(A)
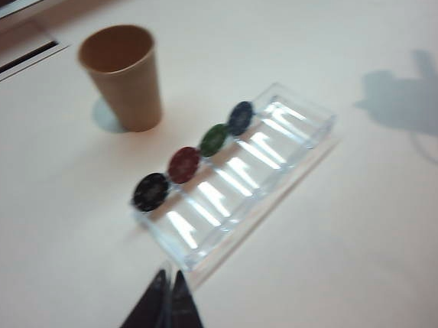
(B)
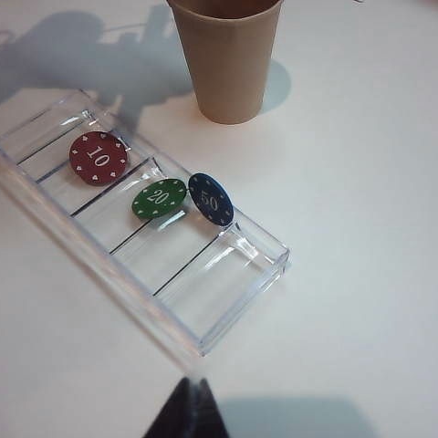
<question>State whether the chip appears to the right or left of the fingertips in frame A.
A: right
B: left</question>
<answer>B</answer>
